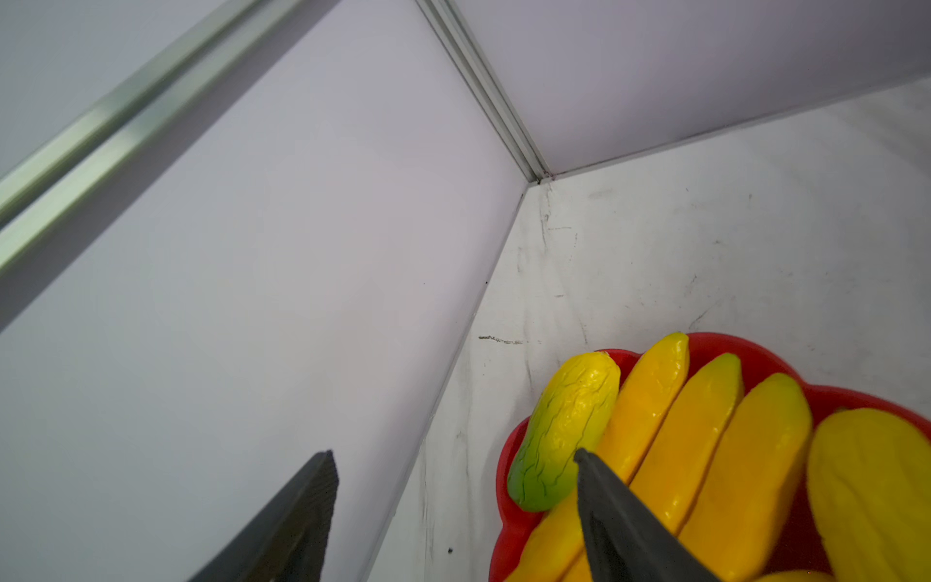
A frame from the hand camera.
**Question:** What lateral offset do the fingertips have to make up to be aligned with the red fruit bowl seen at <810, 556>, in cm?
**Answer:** Just about 18.2 cm right.

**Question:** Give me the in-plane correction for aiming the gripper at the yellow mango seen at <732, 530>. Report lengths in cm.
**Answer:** Shift it 15.1 cm right and 10.3 cm down.

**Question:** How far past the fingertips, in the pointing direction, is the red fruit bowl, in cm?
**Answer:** Something like 2.9 cm.

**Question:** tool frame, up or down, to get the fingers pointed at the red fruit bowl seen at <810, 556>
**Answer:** It's down in the gripper's frame.

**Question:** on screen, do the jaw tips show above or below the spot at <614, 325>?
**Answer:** In the camera image, the jaw tips are below the spot at <614, 325>.

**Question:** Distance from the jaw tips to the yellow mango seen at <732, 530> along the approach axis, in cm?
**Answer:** The yellow mango seen at <732, 530>: 4.0 cm.

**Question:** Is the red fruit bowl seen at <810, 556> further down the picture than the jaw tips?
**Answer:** Yes.

